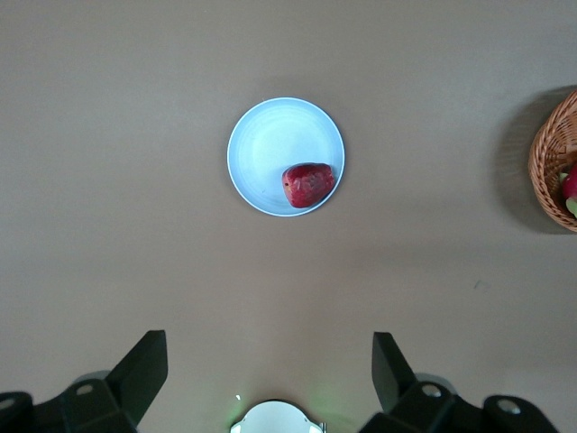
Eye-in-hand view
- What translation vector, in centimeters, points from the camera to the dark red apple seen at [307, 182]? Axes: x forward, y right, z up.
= (56.7, 2.7, 6.1)
